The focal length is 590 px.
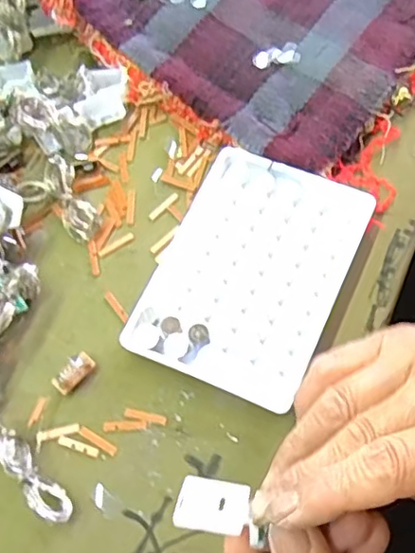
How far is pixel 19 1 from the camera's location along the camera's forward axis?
38.3 centimetres

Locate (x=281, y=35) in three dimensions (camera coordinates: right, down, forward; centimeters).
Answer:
(4.7, -15.1, 36.9)

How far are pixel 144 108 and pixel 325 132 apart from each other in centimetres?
11.6

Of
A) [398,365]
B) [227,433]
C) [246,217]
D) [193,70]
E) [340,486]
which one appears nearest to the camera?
[340,486]

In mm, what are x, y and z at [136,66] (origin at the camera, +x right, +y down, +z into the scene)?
(-42, -130, 374)

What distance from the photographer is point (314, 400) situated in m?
0.23

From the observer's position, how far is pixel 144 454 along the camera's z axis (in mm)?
293

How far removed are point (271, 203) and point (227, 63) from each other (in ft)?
0.32

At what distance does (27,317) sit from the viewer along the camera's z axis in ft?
1.08

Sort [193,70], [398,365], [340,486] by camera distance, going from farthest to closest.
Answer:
[193,70] > [398,365] > [340,486]

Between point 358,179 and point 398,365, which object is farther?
point 358,179

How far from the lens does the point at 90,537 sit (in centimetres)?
28.0

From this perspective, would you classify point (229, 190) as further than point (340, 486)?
Yes

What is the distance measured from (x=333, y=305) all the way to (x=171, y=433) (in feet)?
0.34

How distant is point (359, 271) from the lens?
0.31m

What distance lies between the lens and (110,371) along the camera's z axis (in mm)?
313

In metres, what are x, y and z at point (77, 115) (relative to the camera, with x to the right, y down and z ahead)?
(-0.077, -0.097, 0.366)

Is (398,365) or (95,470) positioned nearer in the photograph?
(398,365)

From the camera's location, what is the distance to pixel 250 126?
1.133 feet

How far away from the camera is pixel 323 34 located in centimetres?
36.5

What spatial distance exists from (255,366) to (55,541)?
0.12 metres

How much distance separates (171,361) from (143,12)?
0.23m

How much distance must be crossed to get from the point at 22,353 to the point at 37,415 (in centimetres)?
3.6
